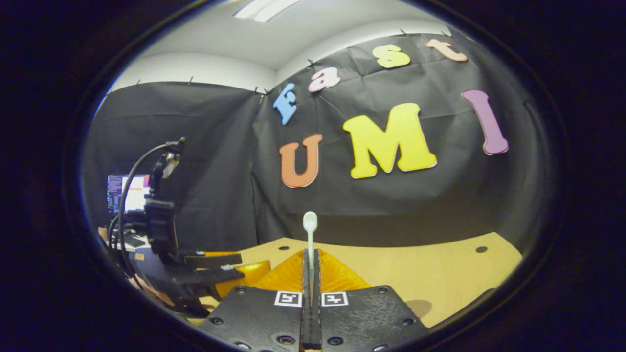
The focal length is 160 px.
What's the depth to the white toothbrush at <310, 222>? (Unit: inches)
6.3 inches
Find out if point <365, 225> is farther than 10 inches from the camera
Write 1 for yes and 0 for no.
1
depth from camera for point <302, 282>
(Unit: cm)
8.5 centimetres
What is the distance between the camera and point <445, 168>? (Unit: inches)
16.1 inches
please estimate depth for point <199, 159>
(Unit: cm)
91.3 centimetres
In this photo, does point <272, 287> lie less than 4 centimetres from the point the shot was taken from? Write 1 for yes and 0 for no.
0
